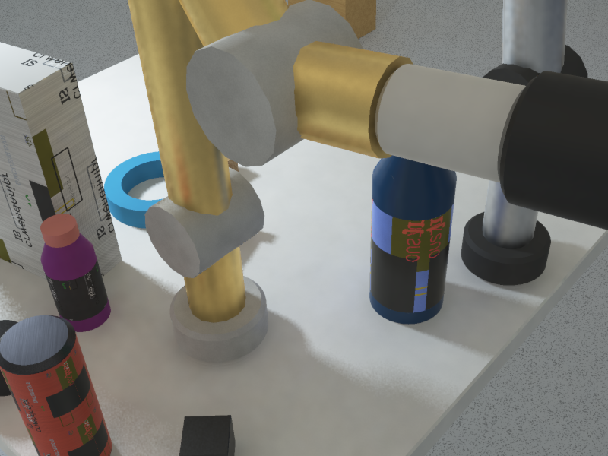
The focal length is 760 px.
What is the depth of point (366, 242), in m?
0.78
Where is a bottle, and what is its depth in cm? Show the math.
Position in the image: (74, 273)
Edges: (47, 281), (98, 264)
Size in pixels = sqrt((98 - 47)^2 + (281 - 264)^2) = 54 px
Real size: about 4.5 cm
Distance = focal length * real size / size in pixels = 760 * 4.5 / 54 = 63.3 cm
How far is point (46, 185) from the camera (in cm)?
65.2
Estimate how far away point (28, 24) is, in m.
2.75
